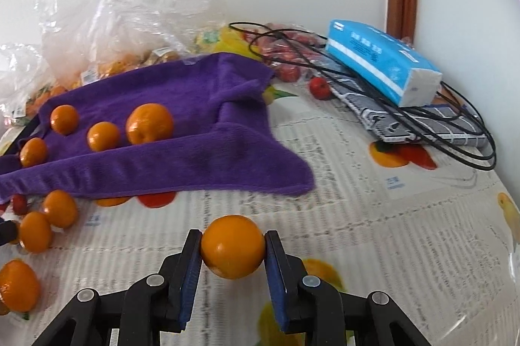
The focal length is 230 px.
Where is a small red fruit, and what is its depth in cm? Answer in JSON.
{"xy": [320, 90], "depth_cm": 24.8}
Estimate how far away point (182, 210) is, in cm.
16.4
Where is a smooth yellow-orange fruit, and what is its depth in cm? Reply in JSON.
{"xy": [59, 207], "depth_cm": 14.9}
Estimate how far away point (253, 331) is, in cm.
10.3
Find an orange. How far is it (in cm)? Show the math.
Location: (232, 241)
Opposite edges: (201, 247), (264, 247)
Span in pixels = 264 - 201 = 63 px
Physical span ≈ 2.9 cm
Depth = focal length * physical span / span in pixels = 230 * 2.9 / 63 = 10.6 cm
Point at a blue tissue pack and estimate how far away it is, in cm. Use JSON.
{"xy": [402, 74], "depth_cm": 18.4}
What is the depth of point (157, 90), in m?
0.310
